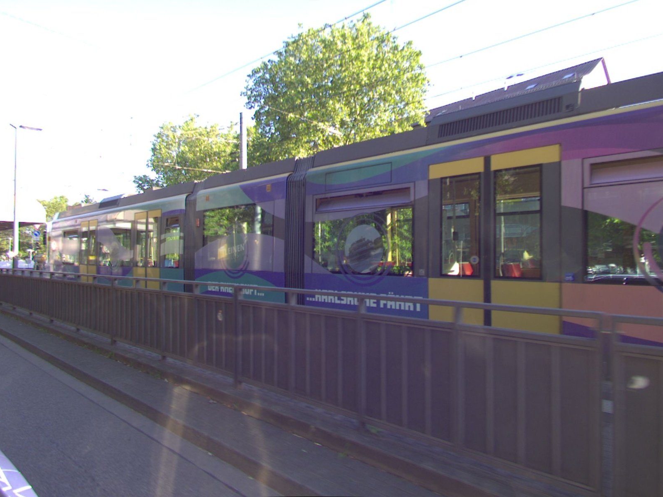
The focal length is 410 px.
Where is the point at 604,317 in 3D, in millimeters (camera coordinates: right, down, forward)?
(2687, 656, 4173)

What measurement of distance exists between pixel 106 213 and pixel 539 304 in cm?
1213

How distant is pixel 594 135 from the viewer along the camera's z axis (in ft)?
14.0

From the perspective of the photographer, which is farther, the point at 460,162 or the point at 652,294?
the point at 460,162

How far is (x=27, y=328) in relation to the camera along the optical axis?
7.52 m

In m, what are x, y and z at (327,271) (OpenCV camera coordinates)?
(-0.08, 0.34, 6.54)

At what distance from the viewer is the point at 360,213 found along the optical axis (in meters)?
6.19

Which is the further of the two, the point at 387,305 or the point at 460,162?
the point at 387,305

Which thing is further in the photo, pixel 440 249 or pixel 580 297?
pixel 440 249

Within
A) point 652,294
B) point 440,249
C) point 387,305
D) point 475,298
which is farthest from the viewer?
point 387,305

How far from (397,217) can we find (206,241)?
15.3ft

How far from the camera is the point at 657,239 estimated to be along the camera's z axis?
3.95 meters

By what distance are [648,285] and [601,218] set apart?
28.4 inches

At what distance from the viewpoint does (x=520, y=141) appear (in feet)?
15.5

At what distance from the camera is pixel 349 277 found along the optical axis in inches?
247

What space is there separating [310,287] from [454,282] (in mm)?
2470

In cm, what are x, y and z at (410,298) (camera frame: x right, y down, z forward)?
(104, 65, 555)

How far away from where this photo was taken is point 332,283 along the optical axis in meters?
6.45

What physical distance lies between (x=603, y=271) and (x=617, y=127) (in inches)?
54.4

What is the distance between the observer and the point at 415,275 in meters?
5.54

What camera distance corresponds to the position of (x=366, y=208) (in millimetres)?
6065

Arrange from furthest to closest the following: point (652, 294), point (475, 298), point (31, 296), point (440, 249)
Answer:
point (31, 296) → point (440, 249) → point (475, 298) → point (652, 294)

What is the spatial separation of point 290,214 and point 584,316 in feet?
14.7
